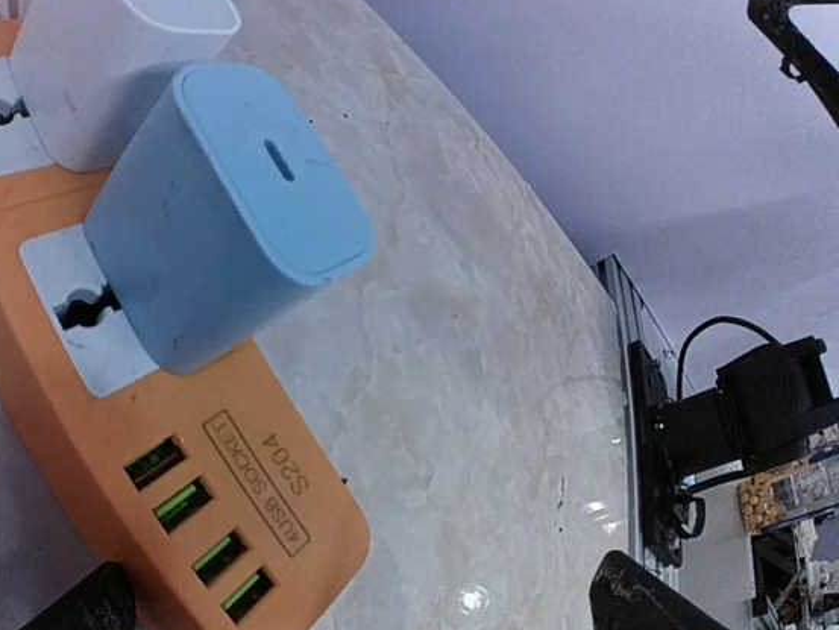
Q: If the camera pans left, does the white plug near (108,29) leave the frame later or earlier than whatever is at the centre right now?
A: later
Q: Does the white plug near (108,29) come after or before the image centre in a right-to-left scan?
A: after
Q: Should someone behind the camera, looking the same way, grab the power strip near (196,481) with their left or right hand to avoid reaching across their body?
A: left
